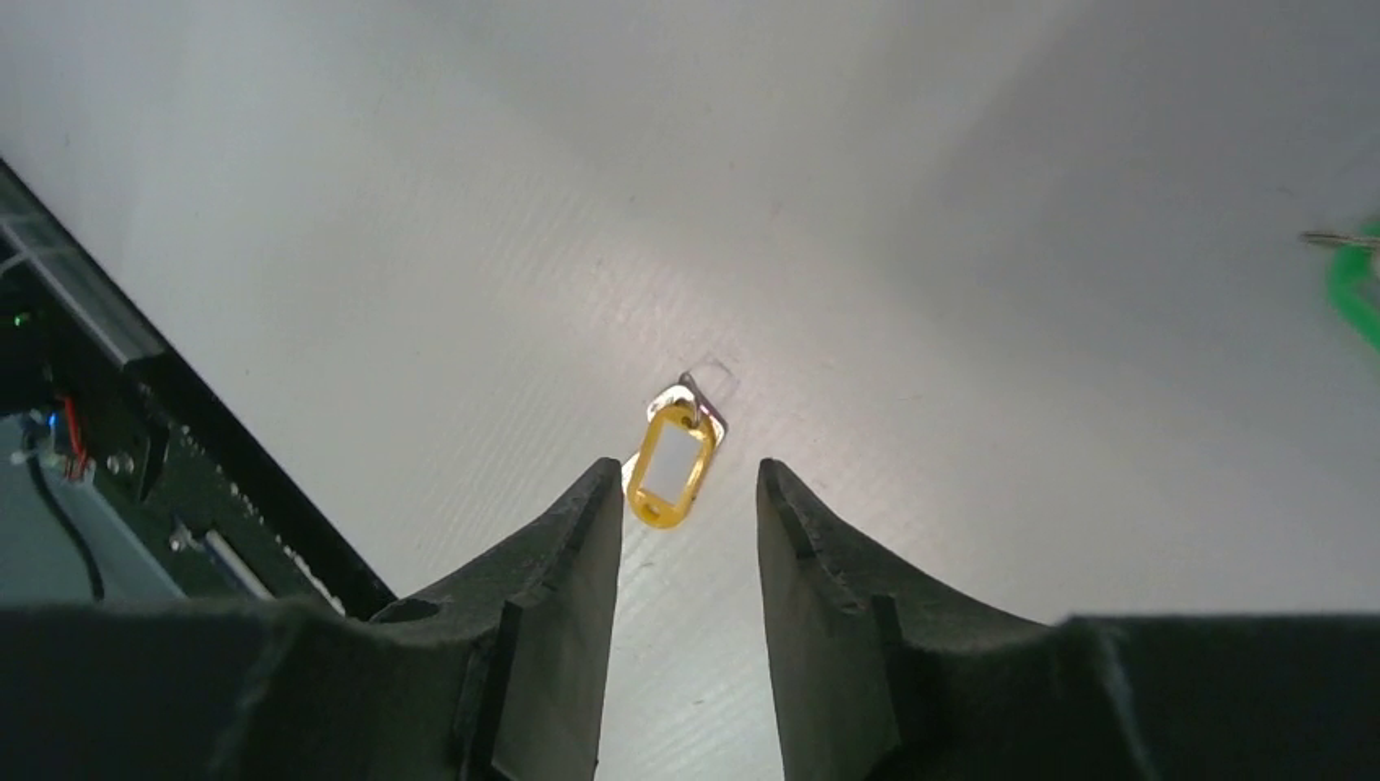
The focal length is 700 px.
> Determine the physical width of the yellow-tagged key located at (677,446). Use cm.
About 2.2 cm
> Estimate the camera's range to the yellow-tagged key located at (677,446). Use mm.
About 226 mm
